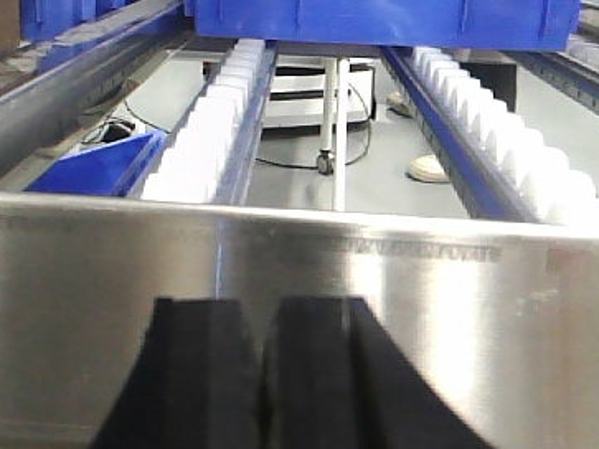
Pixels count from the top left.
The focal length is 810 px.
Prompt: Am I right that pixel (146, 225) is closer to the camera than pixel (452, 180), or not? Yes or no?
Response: yes

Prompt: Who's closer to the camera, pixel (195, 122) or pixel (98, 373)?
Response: I'd say pixel (98, 373).

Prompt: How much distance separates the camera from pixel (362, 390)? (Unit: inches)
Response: I'd estimate 4 inches.

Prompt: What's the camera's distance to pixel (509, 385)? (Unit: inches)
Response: 9 inches from the camera.

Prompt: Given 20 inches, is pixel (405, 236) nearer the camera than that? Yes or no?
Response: yes

